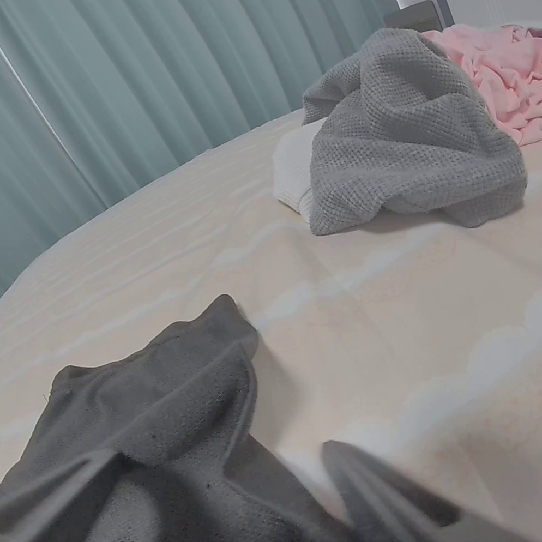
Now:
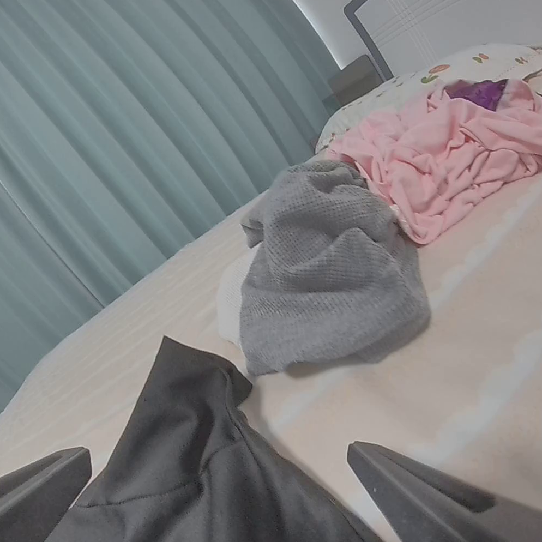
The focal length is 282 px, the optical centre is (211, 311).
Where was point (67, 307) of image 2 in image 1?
[69, 205]
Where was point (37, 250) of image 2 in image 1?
[43, 142]
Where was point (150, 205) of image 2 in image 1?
[172, 106]
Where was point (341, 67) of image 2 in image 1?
[401, 6]
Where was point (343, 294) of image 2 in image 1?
[445, 148]
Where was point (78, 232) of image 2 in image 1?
[90, 126]
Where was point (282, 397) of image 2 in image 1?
[367, 248]
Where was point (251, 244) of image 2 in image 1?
[311, 120]
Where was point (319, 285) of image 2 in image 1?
[419, 135]
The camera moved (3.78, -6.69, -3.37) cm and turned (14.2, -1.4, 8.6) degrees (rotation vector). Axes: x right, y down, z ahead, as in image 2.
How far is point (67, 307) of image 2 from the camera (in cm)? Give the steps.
Same point in image 1: (69, 205)
Lens distortion: too large to triangulate
Estimated depth ≈ 144.9 cm
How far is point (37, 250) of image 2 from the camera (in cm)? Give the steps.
Same point in image 1: (43, 142)
Lens distortion: too large to triangulate
Estimated depth ≈ 131.3 cm
